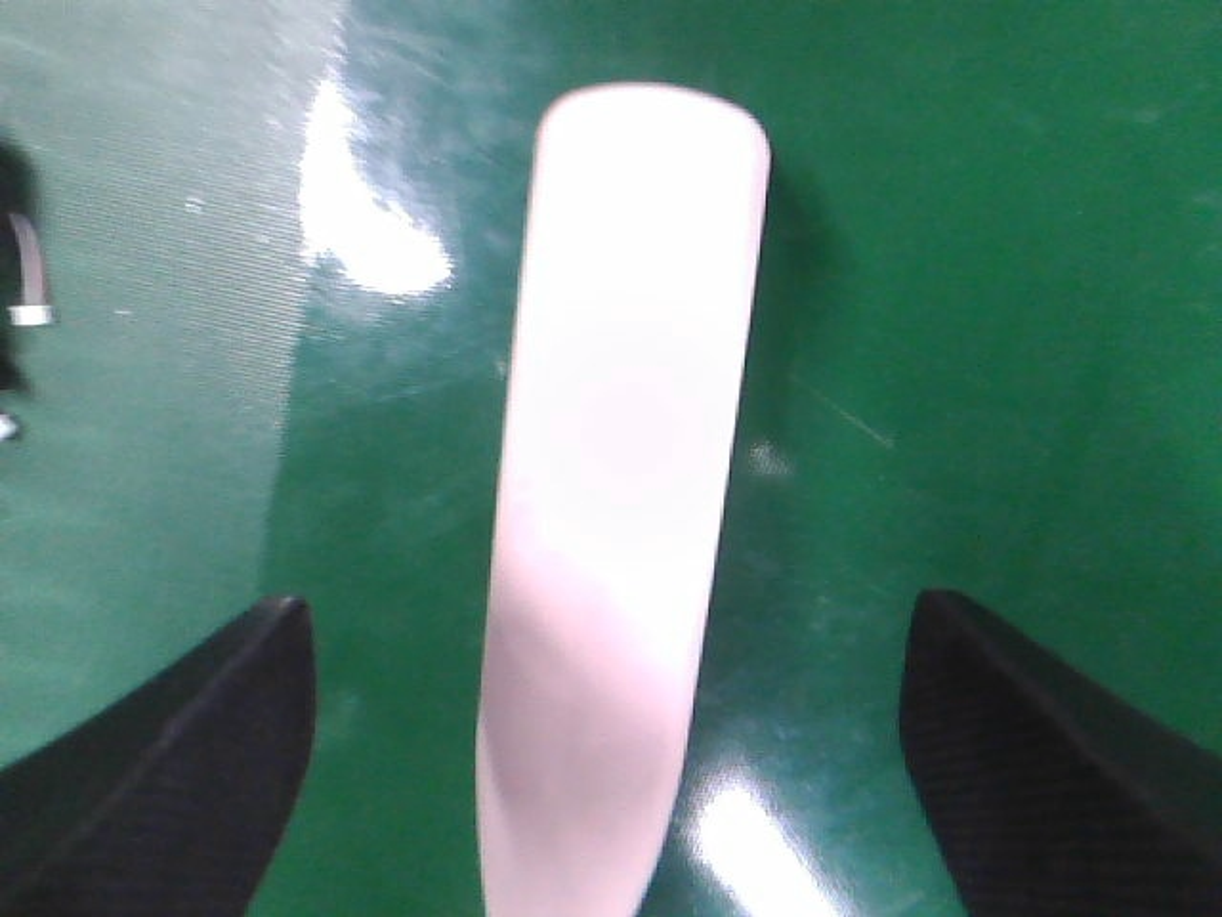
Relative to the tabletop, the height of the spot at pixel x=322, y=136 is zero inches.
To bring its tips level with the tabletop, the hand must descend four inches.
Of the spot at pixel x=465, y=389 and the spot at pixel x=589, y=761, the spot at pixel x=589, y=761 is higher.
